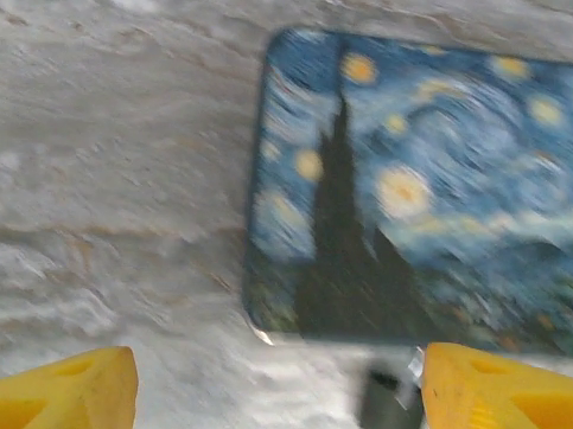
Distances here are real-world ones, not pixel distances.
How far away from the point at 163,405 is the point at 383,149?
6.47 inches

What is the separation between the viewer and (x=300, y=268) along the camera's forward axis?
17.8 centimetres

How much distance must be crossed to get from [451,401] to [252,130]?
20.1cm

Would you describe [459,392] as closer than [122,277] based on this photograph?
Yes

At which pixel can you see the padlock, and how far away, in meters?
[394,408], 0.234 meters

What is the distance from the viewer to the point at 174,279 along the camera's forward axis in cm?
24.3

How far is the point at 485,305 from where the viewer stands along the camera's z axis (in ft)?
0.611

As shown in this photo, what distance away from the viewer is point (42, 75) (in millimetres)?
249

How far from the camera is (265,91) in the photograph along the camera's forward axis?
0.187m

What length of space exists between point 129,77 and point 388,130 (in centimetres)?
15.2

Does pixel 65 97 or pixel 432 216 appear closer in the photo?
pixel 432 216

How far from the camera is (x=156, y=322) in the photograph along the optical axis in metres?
0.239

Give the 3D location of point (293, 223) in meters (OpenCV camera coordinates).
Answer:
(0.003, 0.003, 0.181)

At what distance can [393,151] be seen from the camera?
19.1cm

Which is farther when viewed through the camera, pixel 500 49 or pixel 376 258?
pixel 500 49

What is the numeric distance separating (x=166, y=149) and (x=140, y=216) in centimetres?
3.9

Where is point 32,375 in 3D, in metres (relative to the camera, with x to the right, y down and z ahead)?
(-0.042, 0.026, 0.075)

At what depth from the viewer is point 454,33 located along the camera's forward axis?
290 mm
